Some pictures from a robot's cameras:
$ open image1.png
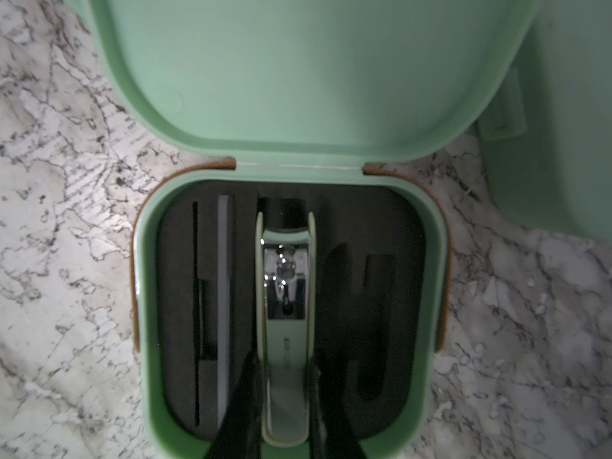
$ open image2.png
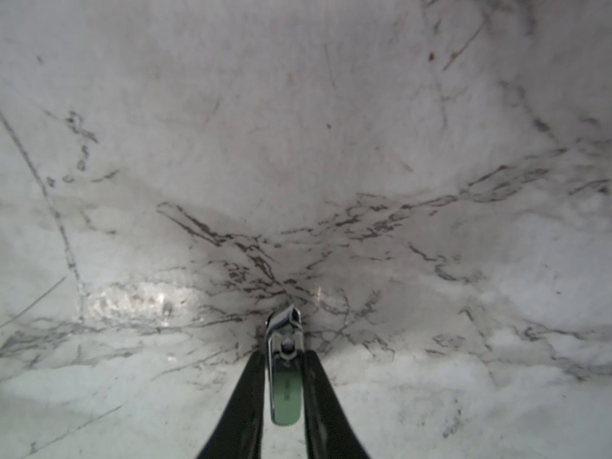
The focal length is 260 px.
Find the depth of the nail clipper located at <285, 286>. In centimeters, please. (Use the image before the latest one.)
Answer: 8.6 cm.
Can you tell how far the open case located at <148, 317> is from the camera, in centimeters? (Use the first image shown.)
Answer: 9.5 cm.
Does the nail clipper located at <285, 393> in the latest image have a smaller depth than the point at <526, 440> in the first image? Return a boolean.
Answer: True
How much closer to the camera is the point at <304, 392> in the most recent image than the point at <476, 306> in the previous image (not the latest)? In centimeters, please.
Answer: 3.9 cm.
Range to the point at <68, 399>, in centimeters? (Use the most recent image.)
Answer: 9.1 cm.
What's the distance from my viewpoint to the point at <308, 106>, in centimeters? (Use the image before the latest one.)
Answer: 7.5 cm.
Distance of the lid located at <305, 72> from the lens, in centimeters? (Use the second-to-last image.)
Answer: 7.1 cm.
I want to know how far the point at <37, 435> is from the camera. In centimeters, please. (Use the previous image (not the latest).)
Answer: 10.5 cm.
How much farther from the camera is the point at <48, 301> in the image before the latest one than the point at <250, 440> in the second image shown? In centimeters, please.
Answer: 3.7 cm.
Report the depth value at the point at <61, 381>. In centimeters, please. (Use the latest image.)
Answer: 8.8 cm.
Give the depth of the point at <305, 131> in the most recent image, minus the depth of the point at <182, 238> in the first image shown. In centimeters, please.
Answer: -2.1 cm.
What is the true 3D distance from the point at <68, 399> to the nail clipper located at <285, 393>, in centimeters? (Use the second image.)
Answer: 8.2 cm.
